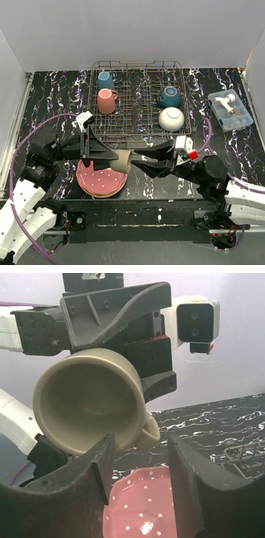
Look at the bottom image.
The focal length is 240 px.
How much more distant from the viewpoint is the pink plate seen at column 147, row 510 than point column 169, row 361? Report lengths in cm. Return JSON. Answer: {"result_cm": 13.0}
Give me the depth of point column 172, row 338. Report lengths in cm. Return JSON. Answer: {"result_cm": 27.2}
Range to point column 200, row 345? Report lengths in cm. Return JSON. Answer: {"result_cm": 26.8}
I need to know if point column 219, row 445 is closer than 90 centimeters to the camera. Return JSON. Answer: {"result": true}
